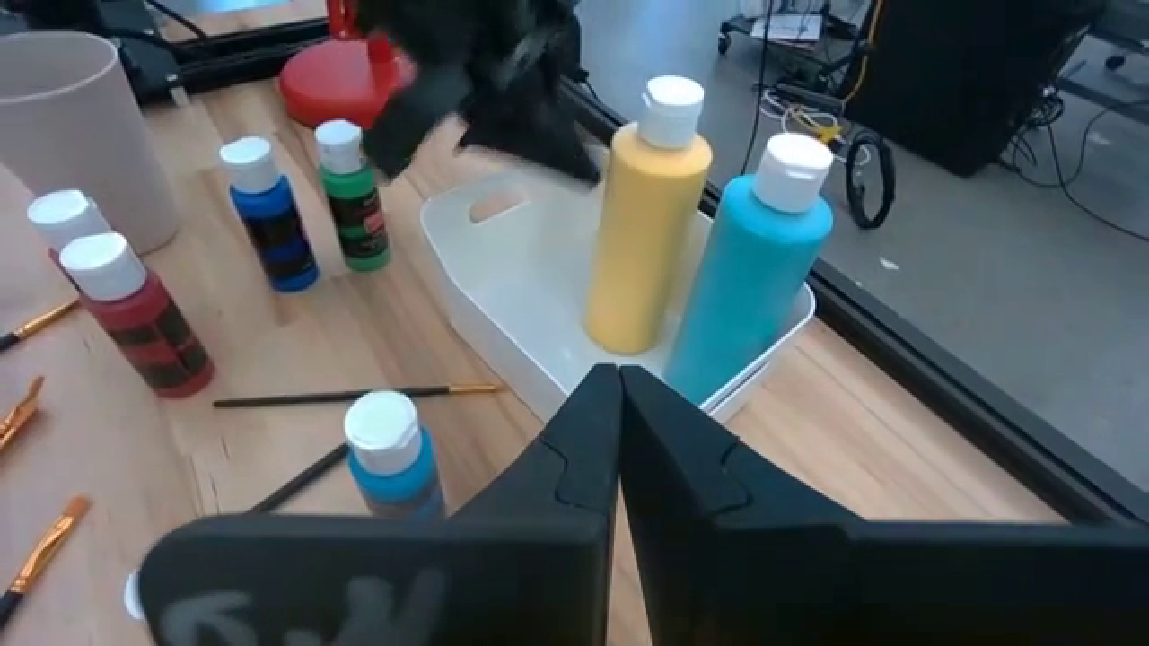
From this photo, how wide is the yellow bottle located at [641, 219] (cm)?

around 4.5 centimetres

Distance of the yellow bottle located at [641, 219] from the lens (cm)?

around 29.2 centimetres

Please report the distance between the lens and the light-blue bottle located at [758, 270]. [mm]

around 259 millimetres

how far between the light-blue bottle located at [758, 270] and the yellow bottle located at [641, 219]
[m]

around 0.065 metres

